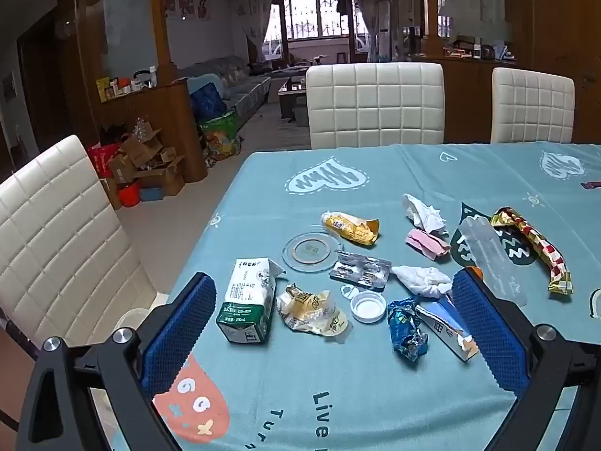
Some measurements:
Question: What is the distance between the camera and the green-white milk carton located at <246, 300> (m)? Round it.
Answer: About 0.29 m from the camera.

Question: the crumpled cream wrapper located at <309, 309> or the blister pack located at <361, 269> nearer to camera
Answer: Looks like the crumpled cream wrapper.

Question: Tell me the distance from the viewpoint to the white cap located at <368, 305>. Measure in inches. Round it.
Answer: The depth is 13 in.

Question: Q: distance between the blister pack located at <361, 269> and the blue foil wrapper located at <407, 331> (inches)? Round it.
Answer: Roughly 5 in in a straight line.

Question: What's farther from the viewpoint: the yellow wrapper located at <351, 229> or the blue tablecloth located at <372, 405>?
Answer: The farther one is the yellow wrapper.

